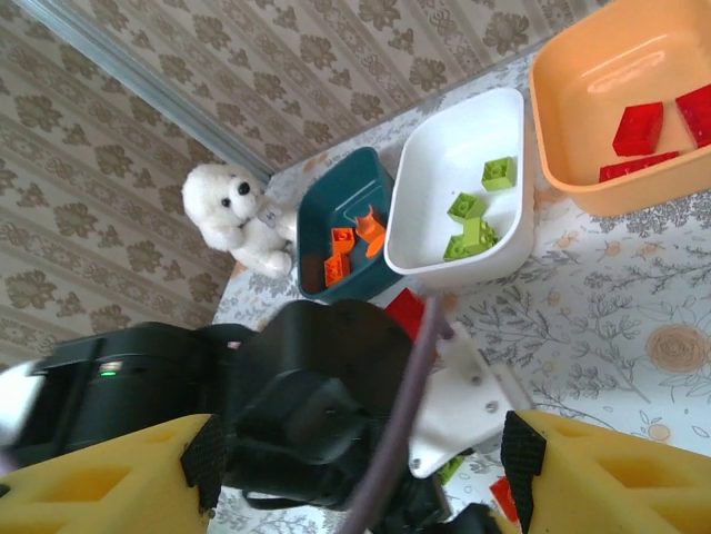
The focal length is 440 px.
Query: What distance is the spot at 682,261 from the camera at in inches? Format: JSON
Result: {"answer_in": 13.9}
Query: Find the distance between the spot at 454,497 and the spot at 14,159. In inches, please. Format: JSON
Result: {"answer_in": 33.0}
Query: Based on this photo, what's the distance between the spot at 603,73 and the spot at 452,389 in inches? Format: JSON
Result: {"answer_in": 17.7}
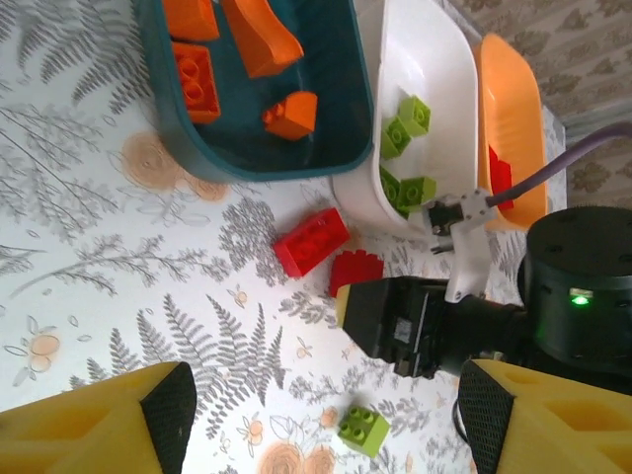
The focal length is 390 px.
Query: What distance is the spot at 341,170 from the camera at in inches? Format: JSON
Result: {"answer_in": 11.2}
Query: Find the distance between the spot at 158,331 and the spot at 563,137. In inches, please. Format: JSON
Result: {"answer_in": 33.2}
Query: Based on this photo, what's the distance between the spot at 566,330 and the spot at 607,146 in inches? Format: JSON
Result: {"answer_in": 31.9}
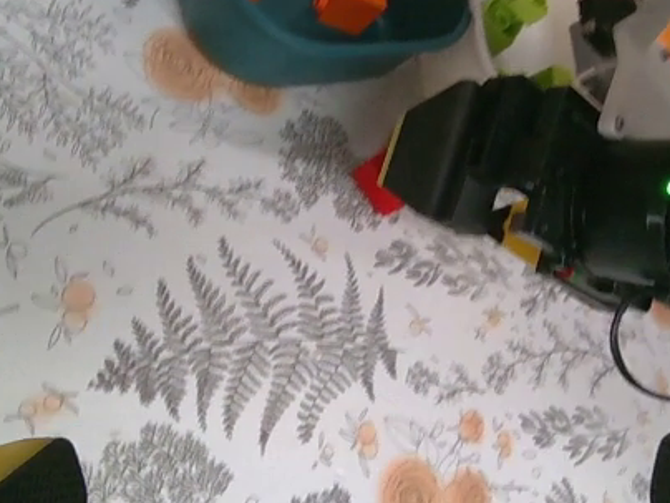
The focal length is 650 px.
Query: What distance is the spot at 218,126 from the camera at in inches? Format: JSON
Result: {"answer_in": 13.0}
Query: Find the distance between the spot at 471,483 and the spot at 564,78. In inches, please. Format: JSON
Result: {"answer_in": 10.4}
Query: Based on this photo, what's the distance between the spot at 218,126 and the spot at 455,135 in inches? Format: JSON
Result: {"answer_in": 5.2}
